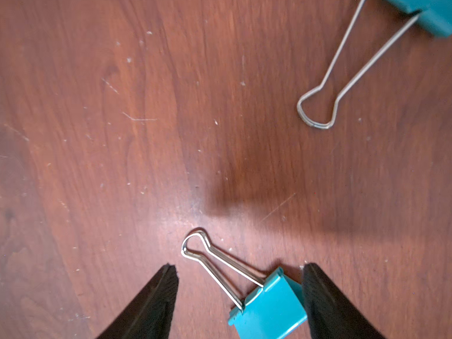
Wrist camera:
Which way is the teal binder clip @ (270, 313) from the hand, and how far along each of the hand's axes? 2 centimetres to the right, 4 centimetres down, 1 centimetre forward
